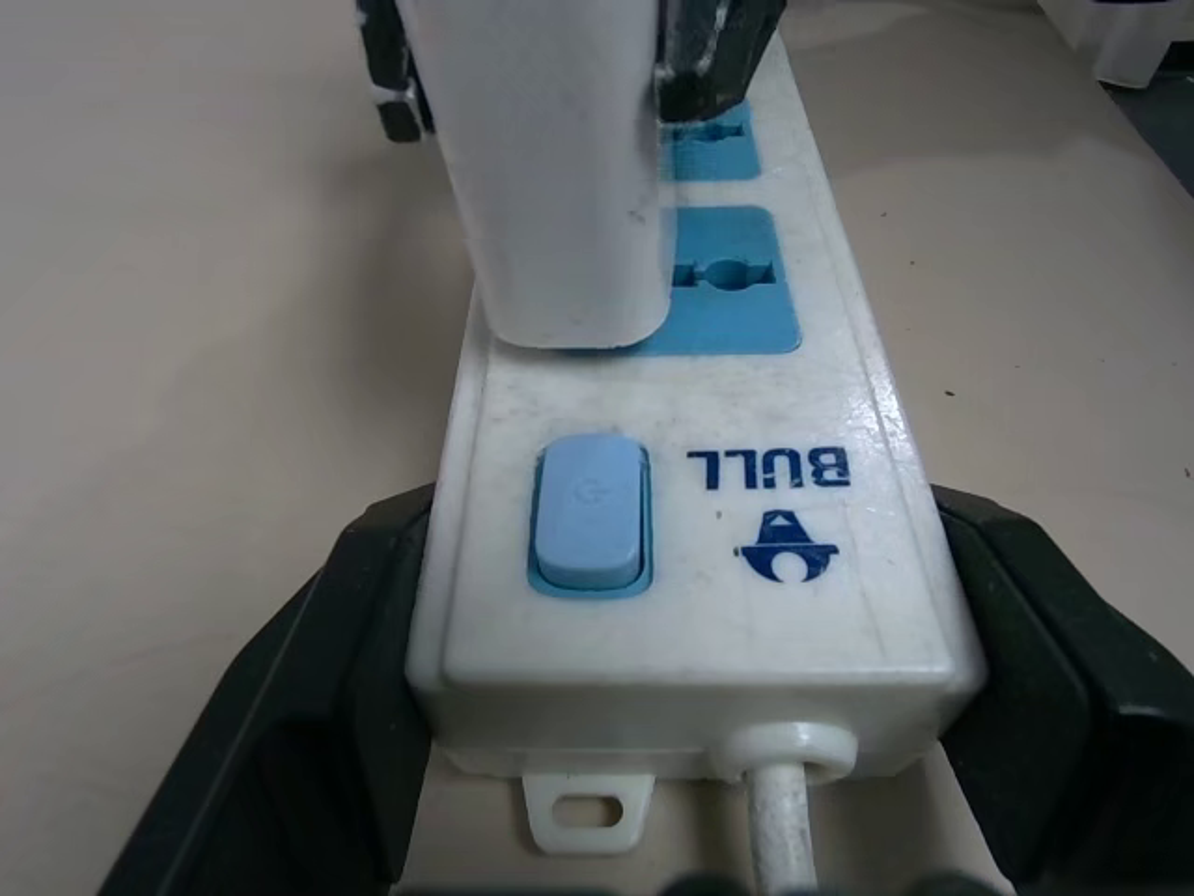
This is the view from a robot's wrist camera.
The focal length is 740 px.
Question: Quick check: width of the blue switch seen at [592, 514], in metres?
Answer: 0.011 m

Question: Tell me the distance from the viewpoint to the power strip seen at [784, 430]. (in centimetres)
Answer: 8.7 cm

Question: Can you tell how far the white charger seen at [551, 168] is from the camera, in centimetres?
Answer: 7.0 cm

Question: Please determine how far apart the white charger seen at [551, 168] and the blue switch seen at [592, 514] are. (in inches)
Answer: 1.4 in

